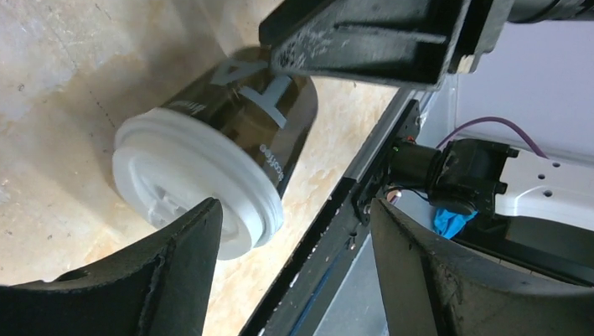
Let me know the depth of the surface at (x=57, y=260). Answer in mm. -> Roughly 179 millimeters.
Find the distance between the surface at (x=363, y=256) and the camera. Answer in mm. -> Roughly 539 millimeters.
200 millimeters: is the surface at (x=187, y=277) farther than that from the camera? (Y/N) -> N
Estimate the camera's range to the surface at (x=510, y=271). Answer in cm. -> It's 7.6 centimeters away.
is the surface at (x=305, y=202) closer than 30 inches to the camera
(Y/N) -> Y
